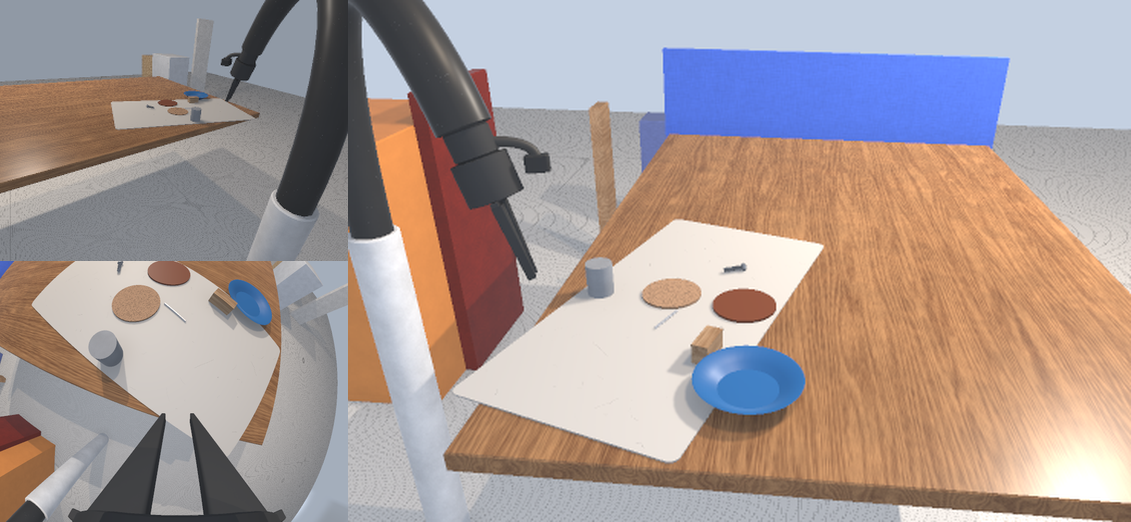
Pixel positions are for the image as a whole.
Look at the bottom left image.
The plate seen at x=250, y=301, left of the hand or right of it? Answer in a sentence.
From the hand's current position, the plate seen at x=250, y=301 is to the right.

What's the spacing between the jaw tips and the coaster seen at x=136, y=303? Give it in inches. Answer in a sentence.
The Euclidean distance from the gripper fingertips to the coaster seen at x=136, y=303 is 8.7 in.

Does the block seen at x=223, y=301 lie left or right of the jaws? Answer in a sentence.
To grasp the block seen at x=223, y=301, the jaws have to slide right.

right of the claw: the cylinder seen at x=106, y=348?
no

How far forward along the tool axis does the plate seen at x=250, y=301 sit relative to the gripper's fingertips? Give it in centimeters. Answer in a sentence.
Measured along the approach axis, the fingertips are short of the plate seen at x=250, y=301 by 19.9 cm.

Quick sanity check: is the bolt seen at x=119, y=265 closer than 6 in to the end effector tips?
no

